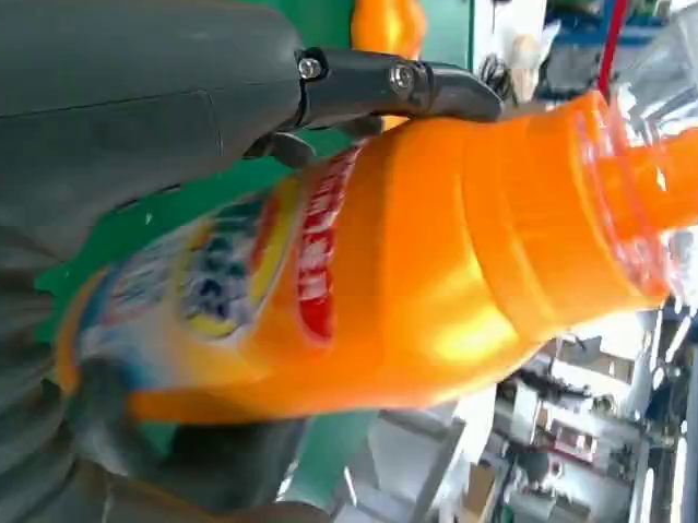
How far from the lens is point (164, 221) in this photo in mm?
346

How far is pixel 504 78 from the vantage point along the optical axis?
3.010 ft

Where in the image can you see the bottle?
(392, 283)

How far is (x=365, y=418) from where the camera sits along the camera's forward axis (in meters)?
0.772

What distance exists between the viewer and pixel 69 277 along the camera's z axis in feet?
0.965

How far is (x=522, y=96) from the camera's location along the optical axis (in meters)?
1.029

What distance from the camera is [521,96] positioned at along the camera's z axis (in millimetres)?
1023
